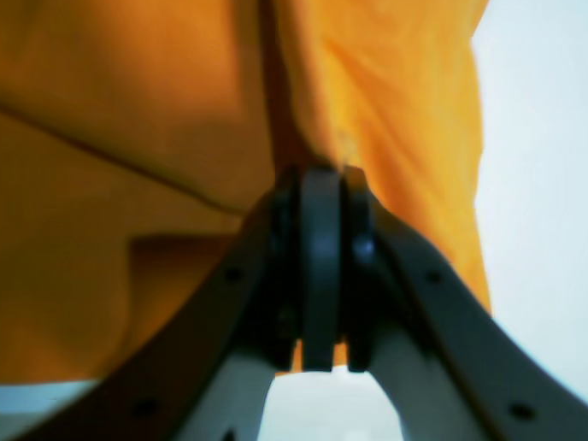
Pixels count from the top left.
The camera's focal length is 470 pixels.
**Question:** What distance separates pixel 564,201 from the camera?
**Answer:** 0.18 meters

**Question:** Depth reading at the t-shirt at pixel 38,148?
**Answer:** 0.14 meters

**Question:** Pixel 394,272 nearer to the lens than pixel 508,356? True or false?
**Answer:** False

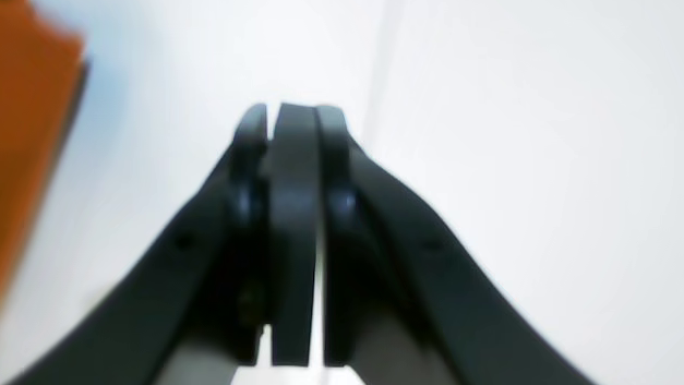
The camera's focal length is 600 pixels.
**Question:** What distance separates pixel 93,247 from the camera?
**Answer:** 0.21 meters

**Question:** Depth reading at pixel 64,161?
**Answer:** 0.20 meters

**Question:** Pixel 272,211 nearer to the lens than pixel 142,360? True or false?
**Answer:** False

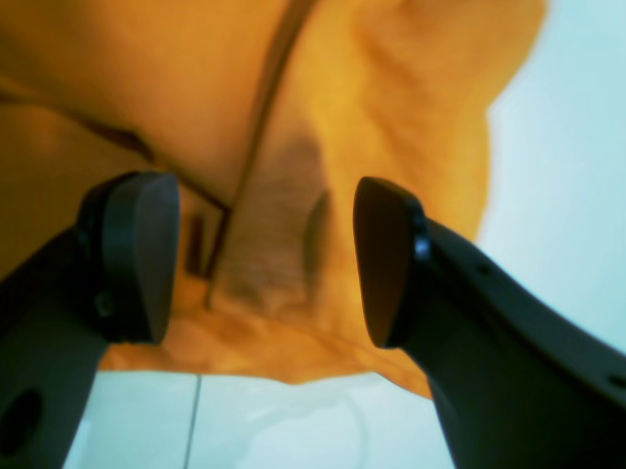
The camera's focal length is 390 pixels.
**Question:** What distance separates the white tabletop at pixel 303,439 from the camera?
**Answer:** 0.18 meters

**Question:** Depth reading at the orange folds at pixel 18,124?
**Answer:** 0.12 meters

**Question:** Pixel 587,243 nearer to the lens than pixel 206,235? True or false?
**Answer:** False

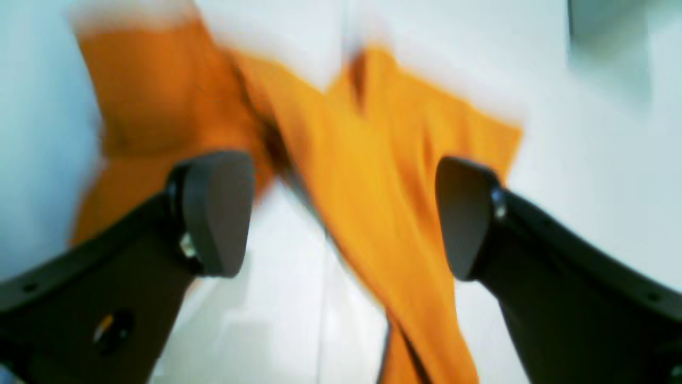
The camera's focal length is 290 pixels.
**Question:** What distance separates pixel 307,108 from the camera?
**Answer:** 0.27 meters

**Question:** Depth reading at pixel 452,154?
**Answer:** 0.31 meters

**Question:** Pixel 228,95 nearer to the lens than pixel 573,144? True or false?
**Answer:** True

